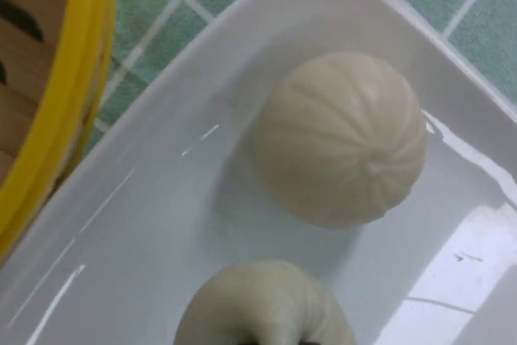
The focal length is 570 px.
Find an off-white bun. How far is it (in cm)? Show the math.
Position in the image: (340, 125)
Endpoints: (312, 60), (368, 222)
Apparent size = sqrt((368 - 312)^2 + (222 - 60)^2) = 171 px
True size ≈ 5.0 cm
Distance = focal length * true size / apparent size = 570 * 5.0 / 171 = 16.7 cm
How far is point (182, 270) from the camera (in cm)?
18.9
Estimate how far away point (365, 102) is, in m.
0.16
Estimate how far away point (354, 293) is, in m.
0.21
